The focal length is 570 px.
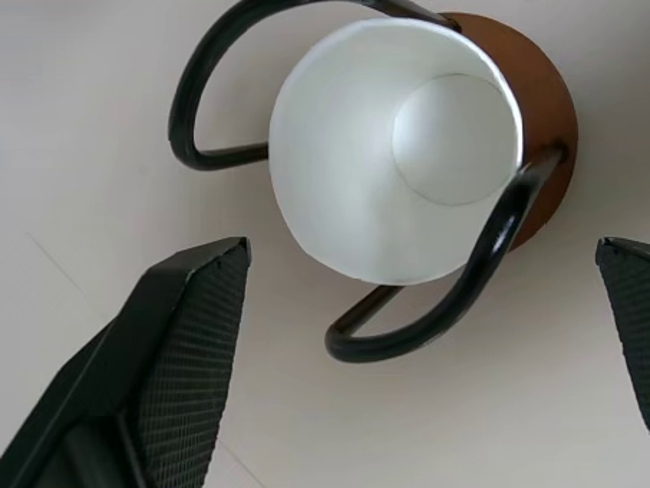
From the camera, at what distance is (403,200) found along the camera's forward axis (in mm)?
222

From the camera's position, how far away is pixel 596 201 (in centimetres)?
21.4

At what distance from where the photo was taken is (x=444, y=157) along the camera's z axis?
22.3 centimetres

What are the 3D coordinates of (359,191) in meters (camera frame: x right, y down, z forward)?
(0.013, -0.019, 0.204)

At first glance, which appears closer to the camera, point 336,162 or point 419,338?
point 419,338

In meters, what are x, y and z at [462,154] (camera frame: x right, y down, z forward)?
(0.055, -0.035, 0.219)

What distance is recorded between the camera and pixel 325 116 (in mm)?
186

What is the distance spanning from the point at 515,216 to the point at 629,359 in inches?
1.44

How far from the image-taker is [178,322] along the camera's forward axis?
7.0 cm

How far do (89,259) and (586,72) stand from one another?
0.954ft

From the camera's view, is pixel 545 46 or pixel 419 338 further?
pixel 545 46

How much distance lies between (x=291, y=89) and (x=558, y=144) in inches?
4.10

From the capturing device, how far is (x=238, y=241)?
0.101 meters

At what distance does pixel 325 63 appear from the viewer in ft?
0.527

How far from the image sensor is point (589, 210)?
216 millimetres

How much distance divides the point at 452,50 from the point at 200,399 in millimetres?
126

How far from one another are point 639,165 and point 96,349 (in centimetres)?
20.5

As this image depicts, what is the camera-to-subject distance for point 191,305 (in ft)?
0.244

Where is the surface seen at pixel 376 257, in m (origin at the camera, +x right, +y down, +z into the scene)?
(0.016, 0.004, 0.177)

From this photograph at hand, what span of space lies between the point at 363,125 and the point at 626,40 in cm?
10.2
